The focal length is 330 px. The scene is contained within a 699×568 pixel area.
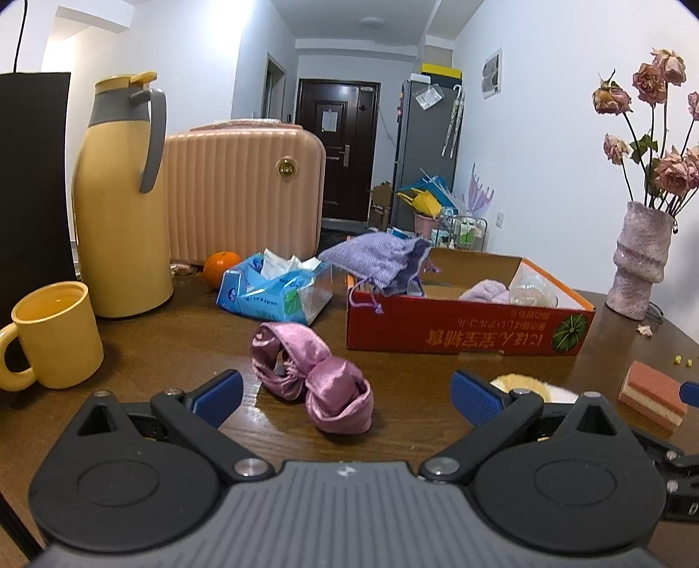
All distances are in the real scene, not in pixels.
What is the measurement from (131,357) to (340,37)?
4738 mm

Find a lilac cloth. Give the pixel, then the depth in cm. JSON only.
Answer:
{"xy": [485, 291], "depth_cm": 40.0}

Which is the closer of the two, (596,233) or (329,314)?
(329,314)

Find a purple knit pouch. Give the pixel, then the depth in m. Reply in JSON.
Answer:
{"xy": [380, 260], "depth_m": 0.336}

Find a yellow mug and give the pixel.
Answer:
[53,334]

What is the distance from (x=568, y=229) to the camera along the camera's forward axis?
1092 mm

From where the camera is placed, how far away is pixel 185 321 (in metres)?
0.373

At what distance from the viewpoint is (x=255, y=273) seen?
0.422m

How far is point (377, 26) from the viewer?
9.810 feet

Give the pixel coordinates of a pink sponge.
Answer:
[653, 396]

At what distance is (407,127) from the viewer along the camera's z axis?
2.707 meters

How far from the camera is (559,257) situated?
1.156 metres

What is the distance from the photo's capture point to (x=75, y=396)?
0.216 metres

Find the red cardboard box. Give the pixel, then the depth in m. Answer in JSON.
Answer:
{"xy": [468, 330], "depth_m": 0.343}

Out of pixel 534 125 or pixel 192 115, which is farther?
pixel 192 115

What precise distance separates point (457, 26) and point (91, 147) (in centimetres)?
358.3

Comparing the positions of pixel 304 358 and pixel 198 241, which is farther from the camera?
pixel 198 241

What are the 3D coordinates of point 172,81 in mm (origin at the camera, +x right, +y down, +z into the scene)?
(-1550, -1865, 2139)

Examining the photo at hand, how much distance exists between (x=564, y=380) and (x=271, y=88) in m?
4.199

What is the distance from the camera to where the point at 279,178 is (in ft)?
1.516

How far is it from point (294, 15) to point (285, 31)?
33.3cm

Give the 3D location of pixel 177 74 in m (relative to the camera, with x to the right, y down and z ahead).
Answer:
(-1.506, -1.916, 2.117)
